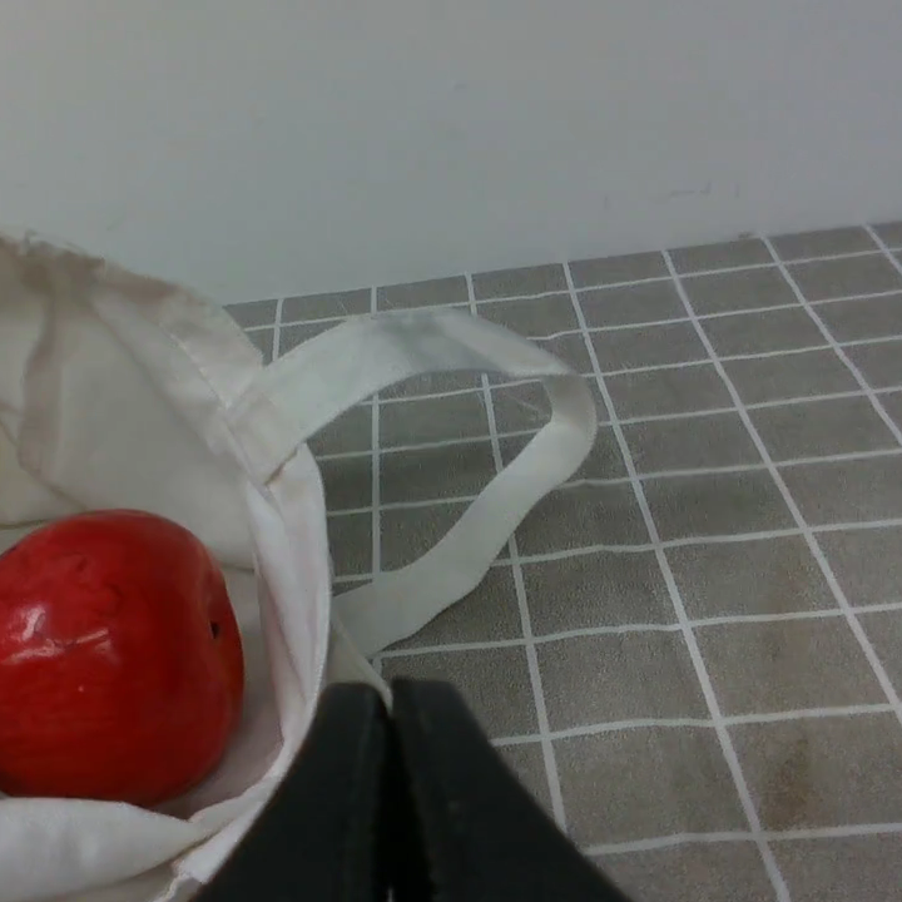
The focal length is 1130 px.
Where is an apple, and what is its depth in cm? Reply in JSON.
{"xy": [92, 657], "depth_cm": 27.9}
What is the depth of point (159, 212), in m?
0.591
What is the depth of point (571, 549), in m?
0.405
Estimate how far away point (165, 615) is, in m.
0.291
